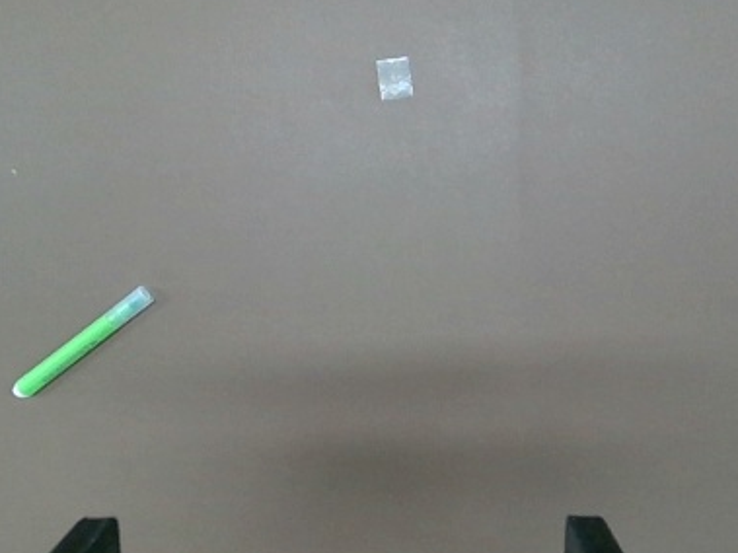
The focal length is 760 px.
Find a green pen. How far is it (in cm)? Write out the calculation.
Location: (84, 343)
Edges: (15, 396), (148, 293)
Apparent span = sqrt((148 - 15)^2 + (396 - 293)^2) = 168 px
Physical span: about 13.4 cm
Distance from the camera = focal length * physical span / apparent span = 760 * 13.4 / 168 = 60.6 cm
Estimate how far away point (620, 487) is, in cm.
56.3
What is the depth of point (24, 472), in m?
0.587
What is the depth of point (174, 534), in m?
0.585
